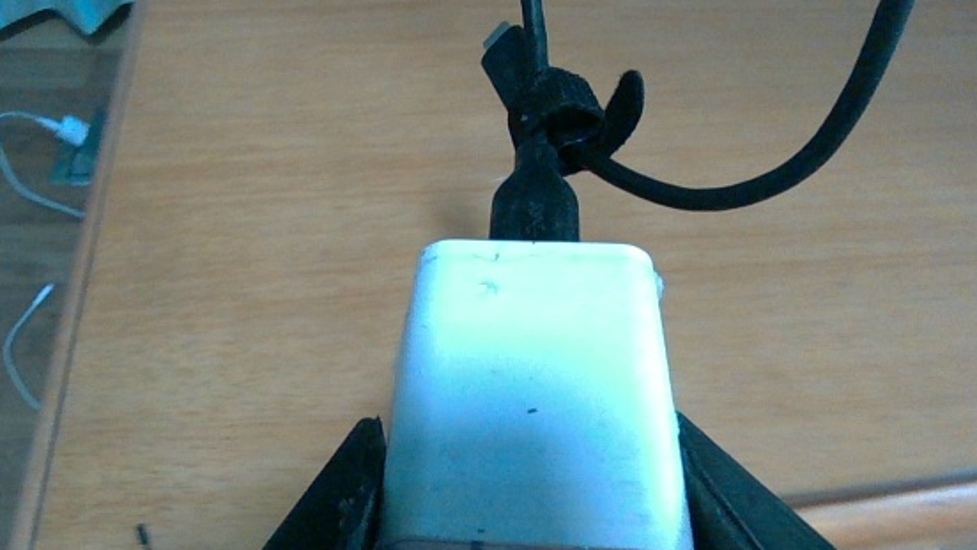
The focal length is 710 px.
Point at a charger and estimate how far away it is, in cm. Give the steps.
Pixel: (535, 473)
Edge pixels: (386, 476), (681, 484)
Apparent span = √((681 - 386)² + (484 - 476)²) = 295 px
Actual span ≈ 3.4 cm
Depth = focal length · actual span / apparent span = 710 · 3.4 / 295 = 8.2 cm
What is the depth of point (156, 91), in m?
0.29
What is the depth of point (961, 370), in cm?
22.6
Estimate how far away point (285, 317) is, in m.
0.21
